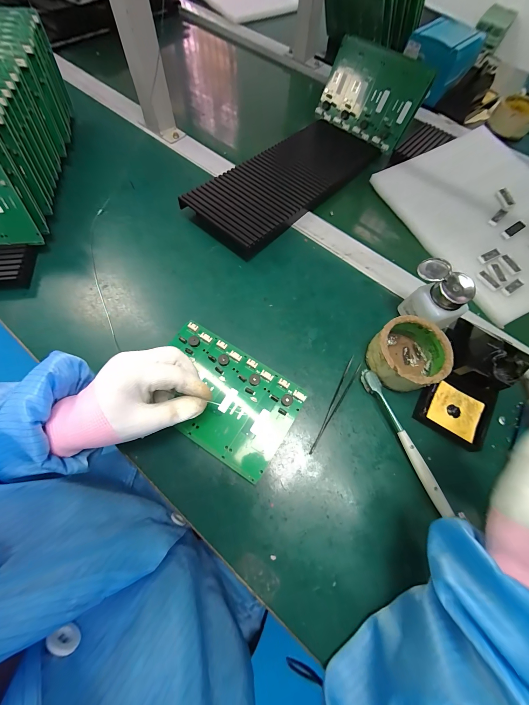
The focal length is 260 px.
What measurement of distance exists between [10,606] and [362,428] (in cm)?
30.9

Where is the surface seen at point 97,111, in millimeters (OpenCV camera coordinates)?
(-337, -488, 529)

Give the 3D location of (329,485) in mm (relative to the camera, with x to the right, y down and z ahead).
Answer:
(71, 147, 288)

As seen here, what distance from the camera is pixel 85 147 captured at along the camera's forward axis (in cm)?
49.4

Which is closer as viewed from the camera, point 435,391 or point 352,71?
point 435,391

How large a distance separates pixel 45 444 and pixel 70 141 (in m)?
0.543

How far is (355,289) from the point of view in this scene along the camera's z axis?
390 millimetres

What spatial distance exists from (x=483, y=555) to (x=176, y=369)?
26.8cm

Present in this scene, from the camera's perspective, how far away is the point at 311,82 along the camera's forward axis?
27.19 inches

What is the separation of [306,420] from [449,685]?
20.7 centimetres

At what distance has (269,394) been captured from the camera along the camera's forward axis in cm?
31.5

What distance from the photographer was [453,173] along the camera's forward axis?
0.459 metres

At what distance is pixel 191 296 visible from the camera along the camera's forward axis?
376 millimetres

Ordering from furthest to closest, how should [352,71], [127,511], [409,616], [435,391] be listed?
[352,71]
[435,391]
[127,511]
[409,616]

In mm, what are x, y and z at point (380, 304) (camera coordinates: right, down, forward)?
(168, -70, 380)

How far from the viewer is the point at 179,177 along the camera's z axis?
459 millimetres

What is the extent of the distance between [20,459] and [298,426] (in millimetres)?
259

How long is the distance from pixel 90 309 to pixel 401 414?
0.428 metres

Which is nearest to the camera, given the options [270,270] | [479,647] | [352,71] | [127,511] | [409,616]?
[479,647]

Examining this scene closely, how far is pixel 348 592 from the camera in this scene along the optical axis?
0.825 ft

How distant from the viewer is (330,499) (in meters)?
0.283

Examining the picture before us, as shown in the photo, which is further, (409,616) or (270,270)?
(270,270)

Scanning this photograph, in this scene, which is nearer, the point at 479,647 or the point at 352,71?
the point at 479,647
